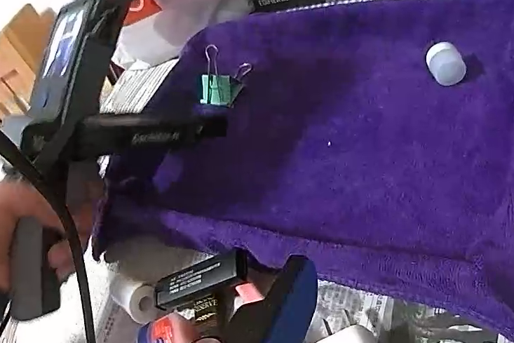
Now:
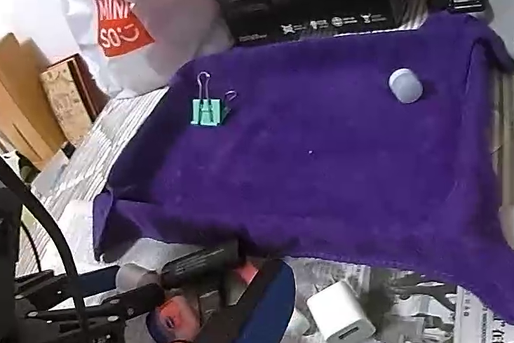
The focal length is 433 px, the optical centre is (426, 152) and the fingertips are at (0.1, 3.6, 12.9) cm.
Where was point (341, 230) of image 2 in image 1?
[362, 247]
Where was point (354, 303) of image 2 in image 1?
out of view
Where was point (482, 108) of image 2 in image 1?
out of view
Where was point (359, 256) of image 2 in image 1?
[381, 283]
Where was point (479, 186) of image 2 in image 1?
out of view
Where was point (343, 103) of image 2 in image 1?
[372, 83]
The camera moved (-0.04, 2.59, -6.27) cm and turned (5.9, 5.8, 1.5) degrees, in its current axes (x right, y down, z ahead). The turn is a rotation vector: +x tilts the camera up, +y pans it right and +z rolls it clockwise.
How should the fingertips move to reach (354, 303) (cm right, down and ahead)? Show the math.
Same point in image 1: out of view, so can't triangulate
Depth ≈ 22.5 cm
Right of the camera ≈ -3.9 cm
Down from the camera ≈ 8.3 cm
From the fingertips = (right, down, depth) - fingertips = (-3.9, 8.3, 22.5) - (0.1, 3.6, 12.9) = (-4.0, 4.7, 9.6) cm
Between the fingers? no
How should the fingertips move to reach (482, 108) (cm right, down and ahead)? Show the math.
Same point in image 1: out of view, so can't triangulate
Depth ≈ 30.0 cm
Right of the camera = (x - centre x) · depth / focal length = (482 - 426) · 30.0 / 433 = 3.9 cm
Down from the camera = (y - centre y) · depth / focal length = (108 - 152) · 30.0 / 433 = -3.0 cm
From the fingertips = (right, down, depth) - fingertips = (3.9, -3.0, 30.0) - (0.1, 3.6, 12.9) = (3.8, -6.6, 17.1) cm
Between the fingers? no
